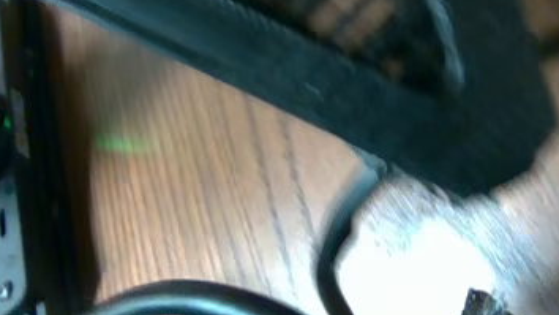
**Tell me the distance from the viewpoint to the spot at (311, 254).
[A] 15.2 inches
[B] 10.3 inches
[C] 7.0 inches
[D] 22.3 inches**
C

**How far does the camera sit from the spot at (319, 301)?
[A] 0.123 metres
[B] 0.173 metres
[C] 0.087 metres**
B

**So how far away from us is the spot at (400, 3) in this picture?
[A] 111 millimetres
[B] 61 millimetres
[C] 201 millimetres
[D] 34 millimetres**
B

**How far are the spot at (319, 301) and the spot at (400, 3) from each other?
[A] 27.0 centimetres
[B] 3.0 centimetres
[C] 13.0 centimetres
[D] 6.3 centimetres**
C

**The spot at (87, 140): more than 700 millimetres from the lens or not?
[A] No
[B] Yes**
A

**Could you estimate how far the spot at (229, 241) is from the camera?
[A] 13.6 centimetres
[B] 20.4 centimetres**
B

